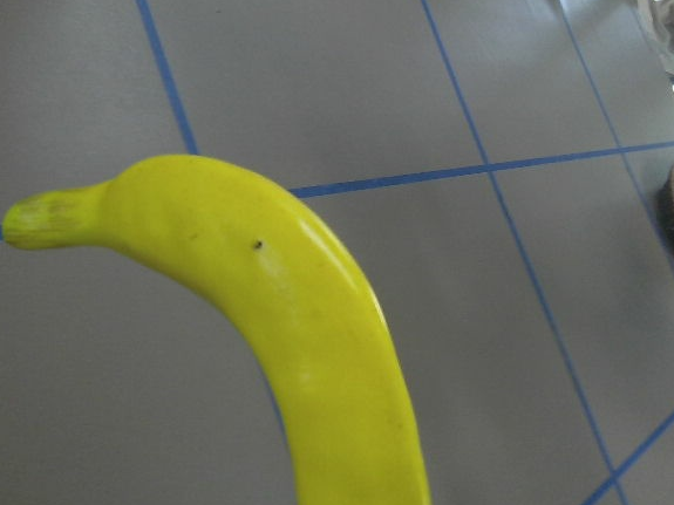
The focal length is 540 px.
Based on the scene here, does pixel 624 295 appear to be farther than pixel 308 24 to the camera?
Yes

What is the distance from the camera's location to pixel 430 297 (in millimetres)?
558

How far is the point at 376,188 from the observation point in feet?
1.83

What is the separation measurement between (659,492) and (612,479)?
106 mm

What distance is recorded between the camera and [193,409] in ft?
1.26

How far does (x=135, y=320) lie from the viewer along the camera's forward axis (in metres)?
0.38

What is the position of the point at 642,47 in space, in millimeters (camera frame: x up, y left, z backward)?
(434, -646, -1153)

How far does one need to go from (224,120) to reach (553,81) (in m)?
0.61

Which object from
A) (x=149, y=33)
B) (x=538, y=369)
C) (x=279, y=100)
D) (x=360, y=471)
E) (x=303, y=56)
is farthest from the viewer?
(x=538, y=369)

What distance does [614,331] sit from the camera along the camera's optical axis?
0.75m

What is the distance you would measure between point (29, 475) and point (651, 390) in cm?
76.2

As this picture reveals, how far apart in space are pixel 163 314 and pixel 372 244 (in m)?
0.22

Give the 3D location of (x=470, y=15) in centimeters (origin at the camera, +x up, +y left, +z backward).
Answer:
(33.5, -18.9, -77.0)

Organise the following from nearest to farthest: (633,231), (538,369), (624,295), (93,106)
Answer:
(93,106), (538,369), (624,295), (633,231)

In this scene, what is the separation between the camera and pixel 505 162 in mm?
713

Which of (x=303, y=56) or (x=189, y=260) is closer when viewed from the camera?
(x=189, y=260)

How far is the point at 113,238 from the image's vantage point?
5.65 inches

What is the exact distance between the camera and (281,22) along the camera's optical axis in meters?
0.55

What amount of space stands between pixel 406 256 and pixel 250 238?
44.0 centimetres

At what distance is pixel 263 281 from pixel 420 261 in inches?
17.82

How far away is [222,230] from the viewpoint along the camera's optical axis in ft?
0.41

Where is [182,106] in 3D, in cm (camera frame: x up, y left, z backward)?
(12.2, 12.9, -45.0)

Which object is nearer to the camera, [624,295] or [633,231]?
[624,295]
